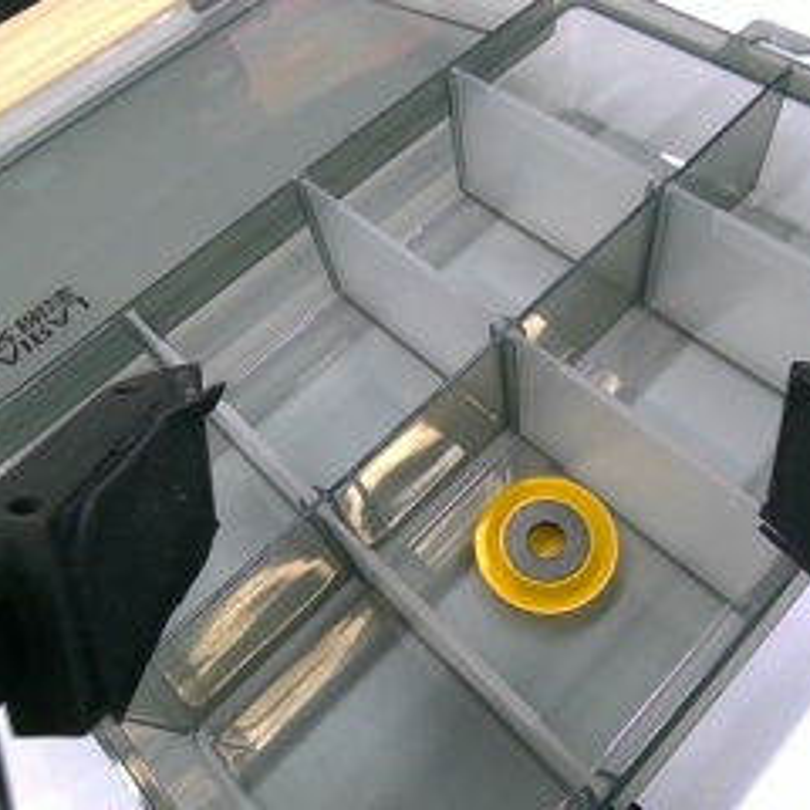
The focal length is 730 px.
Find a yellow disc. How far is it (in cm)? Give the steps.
Location: (545, 541)
Edge pixels: (474, 545), (615, 545)
Span in pixels = 615 - 474 = 141 px
True span ~ 3.0 cm
Depth = focal length * true span / span in pixels = 730 * 3.0 / 141 = 15.5 cm
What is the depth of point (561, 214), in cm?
18.7
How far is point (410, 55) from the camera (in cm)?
24.9
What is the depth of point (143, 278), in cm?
21.1
